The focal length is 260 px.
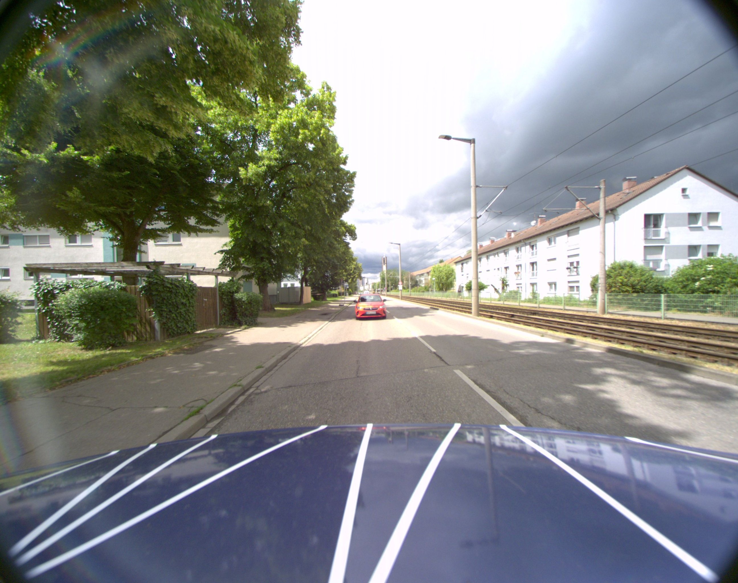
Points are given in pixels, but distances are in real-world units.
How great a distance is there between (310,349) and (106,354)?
502 cm

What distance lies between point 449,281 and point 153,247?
174 ft

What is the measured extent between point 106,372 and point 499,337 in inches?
405

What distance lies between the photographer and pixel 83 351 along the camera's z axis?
6376 millimetres

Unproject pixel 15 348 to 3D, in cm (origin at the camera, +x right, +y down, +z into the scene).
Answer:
(-1003, 153, 733)

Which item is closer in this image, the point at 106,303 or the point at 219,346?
the point at 106,303

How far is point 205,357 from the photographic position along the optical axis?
653 centimetres

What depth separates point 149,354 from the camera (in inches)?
260

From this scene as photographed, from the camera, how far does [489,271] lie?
47847 millimetres

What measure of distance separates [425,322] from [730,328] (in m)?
11.1

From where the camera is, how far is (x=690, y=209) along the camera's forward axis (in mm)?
22134

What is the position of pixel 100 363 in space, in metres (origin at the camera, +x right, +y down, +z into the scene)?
(-5.97, 1.53, 5.74)

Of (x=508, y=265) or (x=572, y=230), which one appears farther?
(x=508, y=265)

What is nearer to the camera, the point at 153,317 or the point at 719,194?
the point at 153,317

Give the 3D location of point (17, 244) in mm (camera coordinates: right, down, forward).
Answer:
(-28528, -4012, 20958)

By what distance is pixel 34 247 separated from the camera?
2105 centimetres

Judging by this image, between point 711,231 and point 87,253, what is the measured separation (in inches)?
2049

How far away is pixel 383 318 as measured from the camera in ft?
50.0

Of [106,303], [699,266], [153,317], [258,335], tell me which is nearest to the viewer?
[106,303]

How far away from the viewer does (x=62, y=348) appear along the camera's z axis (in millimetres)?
7357

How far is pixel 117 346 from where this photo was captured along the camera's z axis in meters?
6.95

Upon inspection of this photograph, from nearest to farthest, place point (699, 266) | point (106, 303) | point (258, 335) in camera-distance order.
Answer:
point (106, 303) → point (258, 335) → point (699, 266)

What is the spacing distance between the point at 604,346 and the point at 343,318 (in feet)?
41.0
